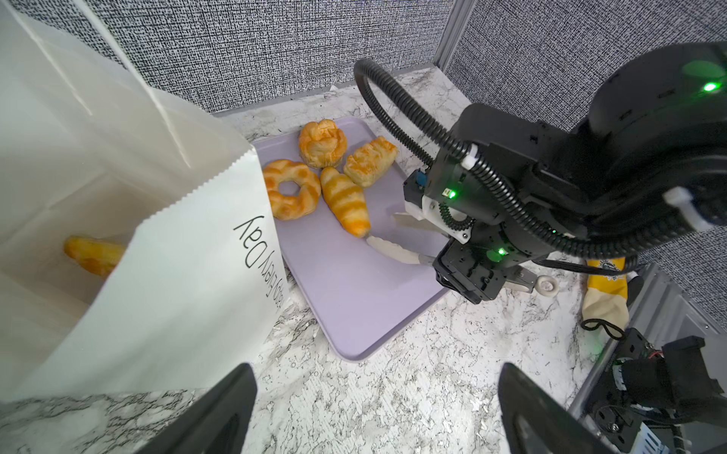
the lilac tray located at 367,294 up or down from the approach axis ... down
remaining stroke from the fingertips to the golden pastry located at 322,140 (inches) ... 15.4
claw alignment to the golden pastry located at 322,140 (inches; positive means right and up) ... (-3.3, +1.0)
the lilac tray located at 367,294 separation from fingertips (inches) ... 11.4
